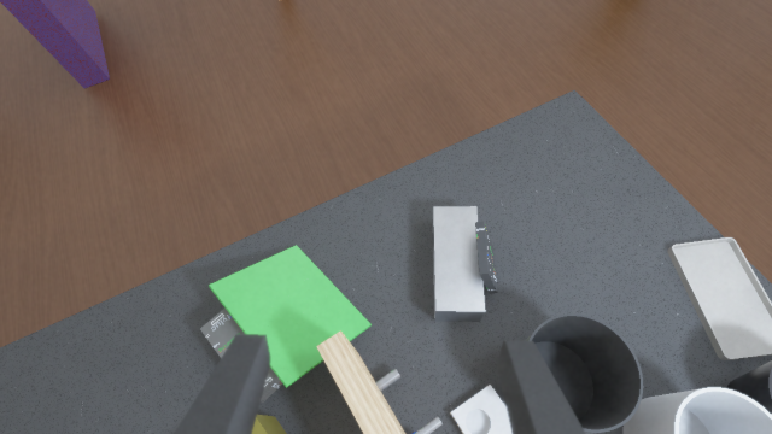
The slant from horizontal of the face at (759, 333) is 0 deg.
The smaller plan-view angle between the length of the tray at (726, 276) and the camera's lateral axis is 84 deg.
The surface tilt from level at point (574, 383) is 0 deg.
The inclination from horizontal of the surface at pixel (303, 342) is 29 deg.
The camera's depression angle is 62 deg.
